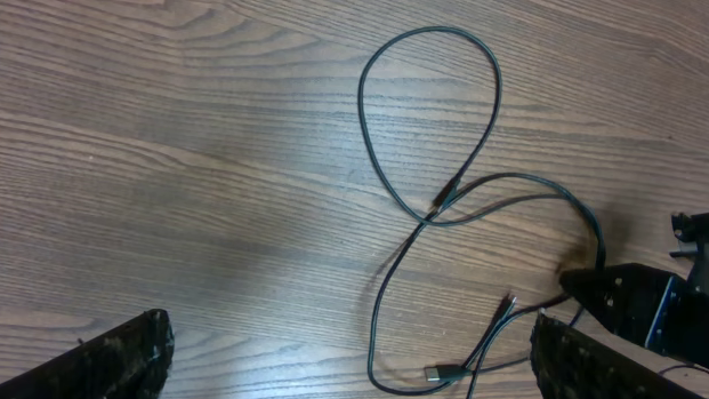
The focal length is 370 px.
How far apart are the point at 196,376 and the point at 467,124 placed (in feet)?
1.17

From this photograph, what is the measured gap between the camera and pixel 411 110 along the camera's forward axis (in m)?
0.36

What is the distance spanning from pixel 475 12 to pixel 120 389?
394 mm

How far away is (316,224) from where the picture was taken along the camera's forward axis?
0.35 meters

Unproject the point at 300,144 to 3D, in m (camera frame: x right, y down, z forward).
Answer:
(-0.049, -0.050, 0.342)

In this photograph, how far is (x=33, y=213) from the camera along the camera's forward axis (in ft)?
1.02

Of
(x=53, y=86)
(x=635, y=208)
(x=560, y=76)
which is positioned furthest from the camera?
(x=635, y=208)

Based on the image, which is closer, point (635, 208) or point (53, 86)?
point (53, 86)

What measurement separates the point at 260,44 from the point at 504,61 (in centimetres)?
23.5

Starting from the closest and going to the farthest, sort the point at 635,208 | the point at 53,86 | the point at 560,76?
the point at 53,86, the point at 560,76, the point at 635,208

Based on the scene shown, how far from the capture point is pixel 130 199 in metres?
0.32

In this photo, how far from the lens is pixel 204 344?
1.140 ft

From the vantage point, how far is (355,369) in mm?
377

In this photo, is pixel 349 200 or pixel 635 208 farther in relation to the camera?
pixel 635 208

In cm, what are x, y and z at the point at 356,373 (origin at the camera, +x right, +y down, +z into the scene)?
(0.2, 17.8, 37.8)

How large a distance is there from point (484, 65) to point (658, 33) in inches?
8.20

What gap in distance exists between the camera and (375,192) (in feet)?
1.18

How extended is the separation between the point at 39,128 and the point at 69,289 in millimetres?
138

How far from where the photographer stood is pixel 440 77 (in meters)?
0.36

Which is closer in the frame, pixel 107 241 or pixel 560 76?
pixel 107 241

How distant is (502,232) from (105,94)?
39.3 centimetres

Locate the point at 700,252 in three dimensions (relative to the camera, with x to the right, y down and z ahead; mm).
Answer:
(296, 45, 310)

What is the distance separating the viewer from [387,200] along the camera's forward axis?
362 mm
